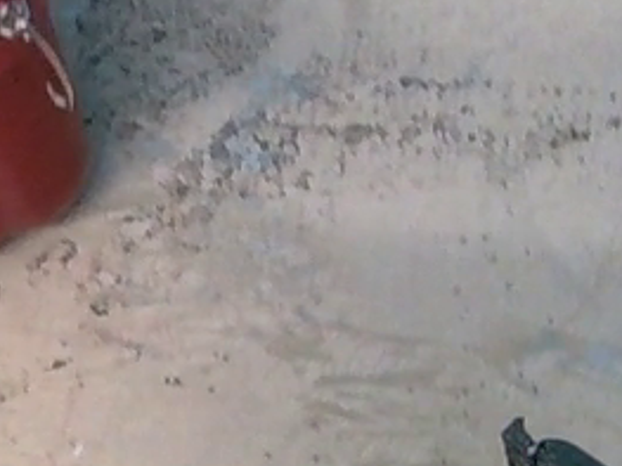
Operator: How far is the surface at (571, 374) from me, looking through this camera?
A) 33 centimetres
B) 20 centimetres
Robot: A) 33 centimetres
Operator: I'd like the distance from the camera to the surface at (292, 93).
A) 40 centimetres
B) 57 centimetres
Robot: A) 40 centimetres
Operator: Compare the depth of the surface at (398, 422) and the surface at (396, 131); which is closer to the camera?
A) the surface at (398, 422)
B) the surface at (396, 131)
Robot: A) the surface at (398, 422)
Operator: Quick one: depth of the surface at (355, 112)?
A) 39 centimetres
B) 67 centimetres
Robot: A) 39 centimetres
